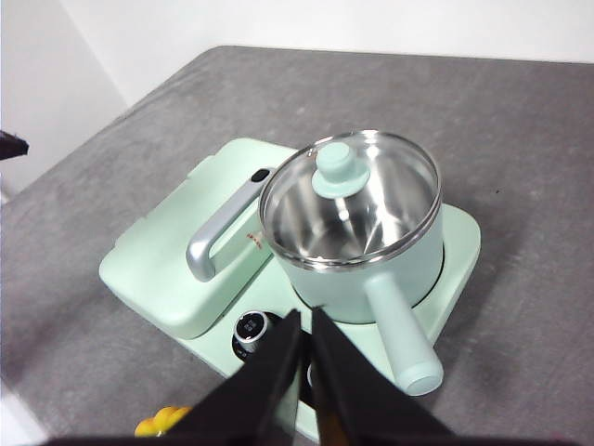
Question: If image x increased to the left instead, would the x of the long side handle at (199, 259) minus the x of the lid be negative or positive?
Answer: positive

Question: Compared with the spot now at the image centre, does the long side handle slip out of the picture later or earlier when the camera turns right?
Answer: earlier

